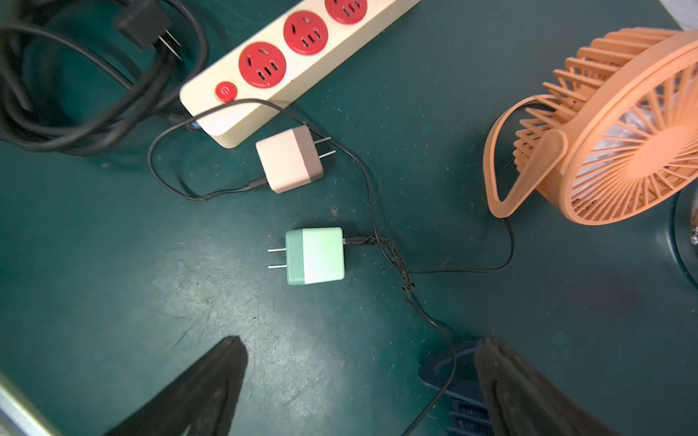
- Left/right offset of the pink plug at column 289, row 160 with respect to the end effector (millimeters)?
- In the left-right direction, the pink plug at column 289, row 160 is displaced from the claw by 54 millimeters left.
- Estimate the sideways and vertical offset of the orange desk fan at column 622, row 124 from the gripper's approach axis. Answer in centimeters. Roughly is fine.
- The sideways and vertical offset from the gripper's axis to the orange desk fan at column 622, row 124 is 16 centimeters right and 7 centimeters up.
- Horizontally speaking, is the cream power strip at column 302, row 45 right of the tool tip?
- No.
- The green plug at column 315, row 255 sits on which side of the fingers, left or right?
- For alignment with the green plug at column 315, row 255, the direction of travel is left.
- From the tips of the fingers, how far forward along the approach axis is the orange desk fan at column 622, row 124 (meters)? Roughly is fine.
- For the fingertips to be even with the orange desk fan at column 622, row 124, the arm must advance 0.10 meters.
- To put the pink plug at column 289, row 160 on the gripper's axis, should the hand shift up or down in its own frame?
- In the gripper frame, pointing straight at the pink plug at column 289, row 160 requires the gripper to move up.
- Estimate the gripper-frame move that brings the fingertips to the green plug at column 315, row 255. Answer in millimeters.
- In the gripper's own frame, the offset from the fingertips to the green plug at column 315, row 255 is 33 millimeters left, 28 millimeters down and 99 millimeters forward.
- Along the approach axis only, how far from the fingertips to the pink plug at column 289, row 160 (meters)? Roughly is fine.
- For the fingertips to be even with the pink plug at column 289, row 160, the arm must advance 0.13 meters.
